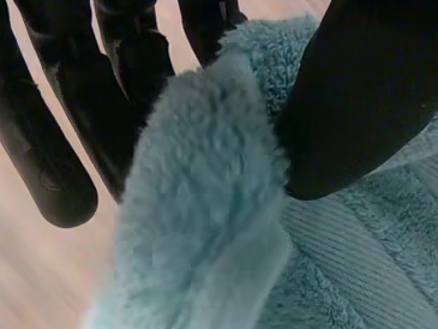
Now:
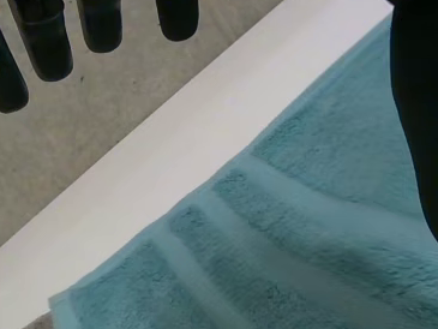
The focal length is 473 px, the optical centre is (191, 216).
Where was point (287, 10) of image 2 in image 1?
out of view
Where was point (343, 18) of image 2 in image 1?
out of view
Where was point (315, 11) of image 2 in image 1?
out of view
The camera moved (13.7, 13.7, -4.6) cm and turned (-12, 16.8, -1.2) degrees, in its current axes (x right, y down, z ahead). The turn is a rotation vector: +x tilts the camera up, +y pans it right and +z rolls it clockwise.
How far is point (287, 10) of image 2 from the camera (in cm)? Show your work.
Same point in image 1: out of view, so can't triangulate
Depth by eye ≈ 63.5 cm
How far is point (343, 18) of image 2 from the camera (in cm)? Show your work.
Same point in image 1: out of view, so can't triangulate
Depth by eye ≈ 47.2 cm
